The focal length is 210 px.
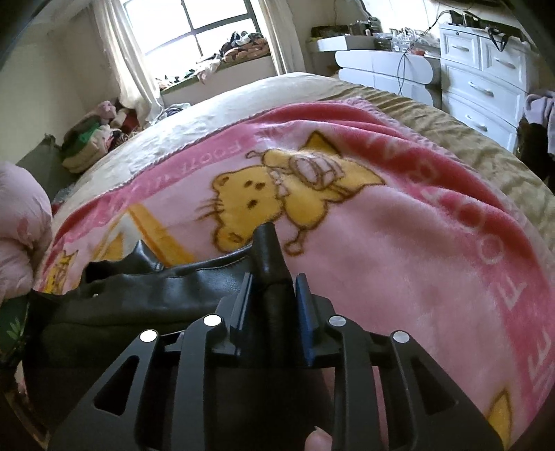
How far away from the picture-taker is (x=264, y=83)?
1.014m

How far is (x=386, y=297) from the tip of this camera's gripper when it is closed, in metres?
0.077

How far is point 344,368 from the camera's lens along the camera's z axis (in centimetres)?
5.2

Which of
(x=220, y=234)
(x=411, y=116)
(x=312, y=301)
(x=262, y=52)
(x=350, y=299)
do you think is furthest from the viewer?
(x=262, y=52)

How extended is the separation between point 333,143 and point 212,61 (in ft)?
8.271

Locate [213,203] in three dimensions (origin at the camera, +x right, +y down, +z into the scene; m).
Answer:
(-0.082, -0.033, 0.272)

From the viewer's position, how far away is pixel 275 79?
1034 millimetres

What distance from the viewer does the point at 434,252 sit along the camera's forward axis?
0.137m

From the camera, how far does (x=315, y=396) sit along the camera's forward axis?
0.293 ft

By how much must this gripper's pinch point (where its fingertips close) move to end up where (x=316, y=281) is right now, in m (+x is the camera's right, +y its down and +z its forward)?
(0.030, 0.005, 0.030)

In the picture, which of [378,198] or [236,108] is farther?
[236,108]

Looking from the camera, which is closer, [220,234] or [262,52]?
[220,234]

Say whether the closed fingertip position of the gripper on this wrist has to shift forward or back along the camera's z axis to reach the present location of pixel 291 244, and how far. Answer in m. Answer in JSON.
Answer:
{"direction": "forward", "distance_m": 0.063}

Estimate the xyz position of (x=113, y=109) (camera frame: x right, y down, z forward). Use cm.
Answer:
(-160.6, -117.8, 140.1)

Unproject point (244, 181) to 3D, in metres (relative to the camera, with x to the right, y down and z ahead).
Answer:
(-0.043, -0.064, 0.286)

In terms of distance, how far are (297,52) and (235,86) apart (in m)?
0.823

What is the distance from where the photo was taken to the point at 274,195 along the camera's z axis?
0.245 metres

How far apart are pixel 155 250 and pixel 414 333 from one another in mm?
291

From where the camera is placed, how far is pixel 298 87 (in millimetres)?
701

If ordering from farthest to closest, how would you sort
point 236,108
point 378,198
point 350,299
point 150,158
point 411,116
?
point 236,108 > point 150,158 > point 411,116 > point 378,198 > point 350,299

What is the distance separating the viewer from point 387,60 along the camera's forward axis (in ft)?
3.011

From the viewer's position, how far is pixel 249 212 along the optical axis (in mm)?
237

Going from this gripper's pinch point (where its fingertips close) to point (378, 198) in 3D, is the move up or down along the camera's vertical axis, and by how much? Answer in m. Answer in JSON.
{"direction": "up", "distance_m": 0.065}

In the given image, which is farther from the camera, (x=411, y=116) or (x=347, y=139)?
(x=411, y=116)

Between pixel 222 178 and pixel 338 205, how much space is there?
0.604 ft

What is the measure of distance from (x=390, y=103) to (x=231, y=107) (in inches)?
22.91

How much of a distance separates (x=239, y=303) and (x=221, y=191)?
0.223 meters
